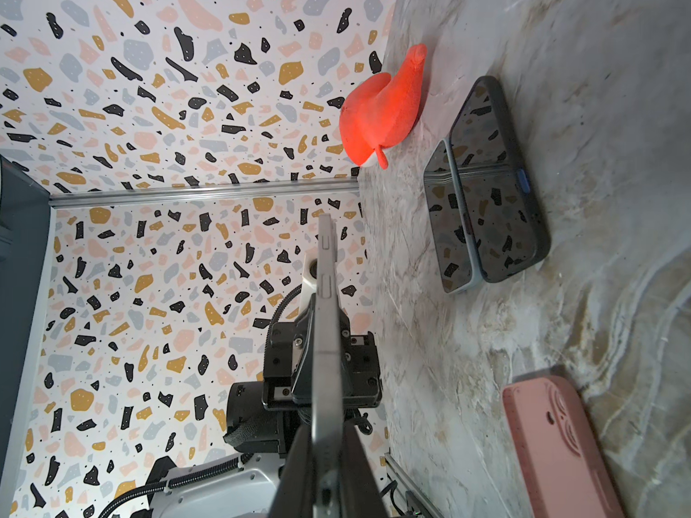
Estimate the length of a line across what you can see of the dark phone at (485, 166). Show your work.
Actual size ≈ 14.9 cm
Edge pixels: (465, 101), (519, 271)
Size in pixels = √((519 - 465)² + (271 - 101)²) = 178 px
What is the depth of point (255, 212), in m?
0.963
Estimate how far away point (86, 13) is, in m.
0.509
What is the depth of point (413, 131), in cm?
44.1
